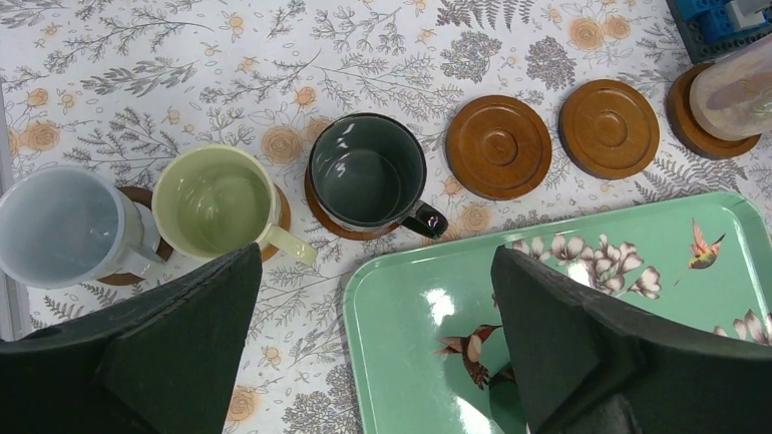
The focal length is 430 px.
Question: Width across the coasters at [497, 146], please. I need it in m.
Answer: 0.11 metres.

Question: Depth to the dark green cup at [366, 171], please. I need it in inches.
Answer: 16 inches.

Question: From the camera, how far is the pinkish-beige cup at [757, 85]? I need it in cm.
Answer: 39 centimetres.

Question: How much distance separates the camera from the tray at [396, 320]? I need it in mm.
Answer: 404 millimetres.

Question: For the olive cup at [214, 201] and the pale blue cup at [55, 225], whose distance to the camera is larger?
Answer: The olive cup.

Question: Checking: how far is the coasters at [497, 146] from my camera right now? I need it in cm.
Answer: 44 centimetres.

